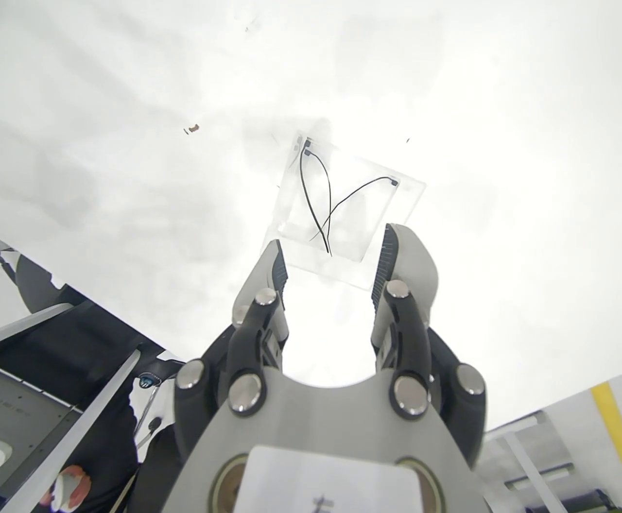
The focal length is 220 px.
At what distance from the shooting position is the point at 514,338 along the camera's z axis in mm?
247

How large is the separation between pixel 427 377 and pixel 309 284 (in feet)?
0.557

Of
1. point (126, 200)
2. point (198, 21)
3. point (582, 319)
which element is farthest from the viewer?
point (582, 319)

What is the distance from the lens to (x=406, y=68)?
0.501ft

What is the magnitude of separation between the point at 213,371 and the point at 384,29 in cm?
21.2

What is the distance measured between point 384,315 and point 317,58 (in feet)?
0.565

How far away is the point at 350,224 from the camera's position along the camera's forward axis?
0.649 feet

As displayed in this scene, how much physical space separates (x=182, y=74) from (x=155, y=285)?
0.198 m

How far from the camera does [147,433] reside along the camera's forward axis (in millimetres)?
1388

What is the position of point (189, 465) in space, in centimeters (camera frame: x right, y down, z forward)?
(-3.2, 5.2, 5.0)

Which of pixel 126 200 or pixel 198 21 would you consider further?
pixel 126 200

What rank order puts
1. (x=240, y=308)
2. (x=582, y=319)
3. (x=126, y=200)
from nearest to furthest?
(x=240, y=308) < (x=126, y=200) < (x=582, y=319)

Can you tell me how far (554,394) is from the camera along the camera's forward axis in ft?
0.918

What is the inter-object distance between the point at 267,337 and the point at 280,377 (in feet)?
0.054

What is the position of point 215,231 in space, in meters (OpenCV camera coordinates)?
(-0.107, -0.007, 0.202)

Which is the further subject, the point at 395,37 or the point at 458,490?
the point at 395,37

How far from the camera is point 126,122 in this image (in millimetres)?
166

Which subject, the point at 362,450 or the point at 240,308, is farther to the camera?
the point at 240,308

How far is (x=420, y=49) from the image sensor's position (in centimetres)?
14.9

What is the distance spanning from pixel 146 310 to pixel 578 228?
0.441 metres

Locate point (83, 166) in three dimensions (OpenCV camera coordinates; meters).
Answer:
(-0.202, -0.060, 0.178)

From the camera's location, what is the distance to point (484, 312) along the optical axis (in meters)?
0.235

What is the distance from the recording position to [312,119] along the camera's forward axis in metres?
0.165
